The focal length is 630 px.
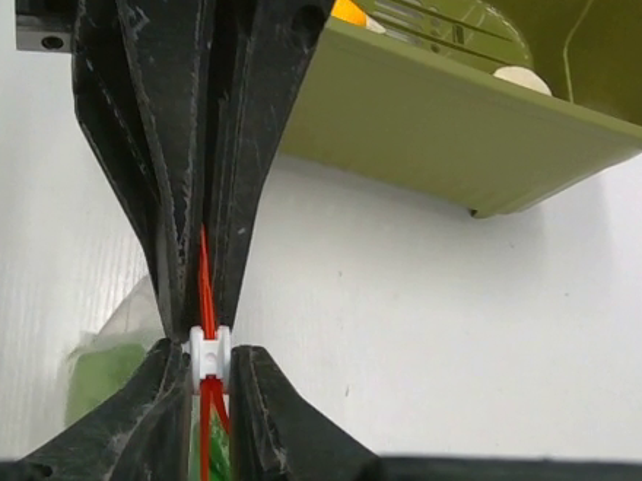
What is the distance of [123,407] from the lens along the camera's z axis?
0.099 m

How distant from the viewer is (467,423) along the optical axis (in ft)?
1.588

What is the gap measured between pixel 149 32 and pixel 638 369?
22.56 inches

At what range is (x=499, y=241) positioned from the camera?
57.5 cm

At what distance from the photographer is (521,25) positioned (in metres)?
0.651

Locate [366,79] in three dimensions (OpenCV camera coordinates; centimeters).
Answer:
(2.6, -9.6, 39.3)

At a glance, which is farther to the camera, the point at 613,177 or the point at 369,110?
the point at 613,177

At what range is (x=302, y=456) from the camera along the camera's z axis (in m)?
0.082

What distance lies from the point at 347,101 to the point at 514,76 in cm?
21.8

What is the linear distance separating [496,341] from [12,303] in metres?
0.371

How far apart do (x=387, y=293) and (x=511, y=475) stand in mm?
467

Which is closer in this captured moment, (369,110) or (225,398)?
(225,398)

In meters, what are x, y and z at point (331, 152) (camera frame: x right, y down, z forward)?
(0.006, -0.066, 0.490)

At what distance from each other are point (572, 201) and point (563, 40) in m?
0.148

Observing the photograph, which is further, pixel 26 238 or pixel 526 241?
pixel 526 241

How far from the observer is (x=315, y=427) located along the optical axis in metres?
0.094

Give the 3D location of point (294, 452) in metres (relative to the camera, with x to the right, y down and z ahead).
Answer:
(-0.004, 0.028, 0.083)

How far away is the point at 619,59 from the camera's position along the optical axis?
0.557 m

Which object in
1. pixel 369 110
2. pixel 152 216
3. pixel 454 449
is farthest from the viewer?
pixel 454 449

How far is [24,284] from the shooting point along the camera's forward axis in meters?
0.378

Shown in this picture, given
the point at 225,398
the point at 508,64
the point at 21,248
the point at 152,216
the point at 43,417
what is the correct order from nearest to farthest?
the point at 225,398 → the point at 152,216 → the point at 43,417 → the point at 21,248 → the point at 508,64

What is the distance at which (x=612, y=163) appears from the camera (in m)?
0.463

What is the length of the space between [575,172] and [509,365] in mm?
157
